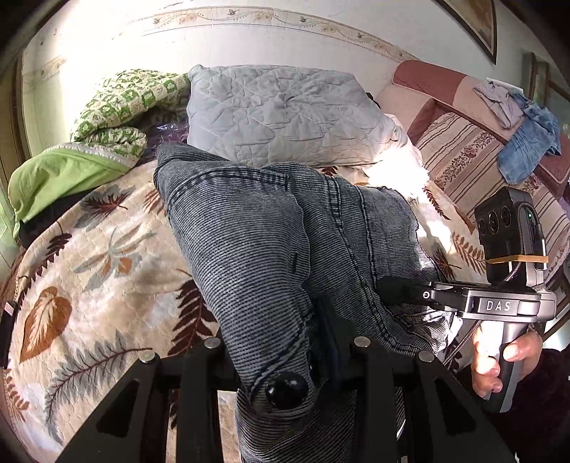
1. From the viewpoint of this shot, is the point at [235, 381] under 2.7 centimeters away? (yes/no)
No
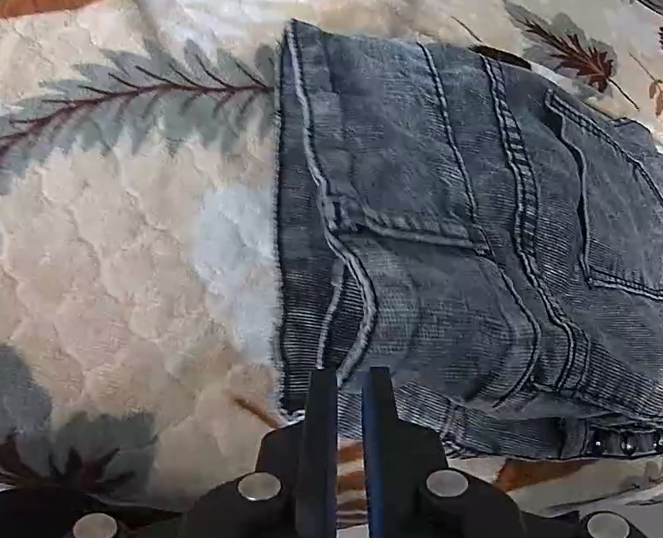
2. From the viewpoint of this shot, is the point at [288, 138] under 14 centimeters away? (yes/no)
No
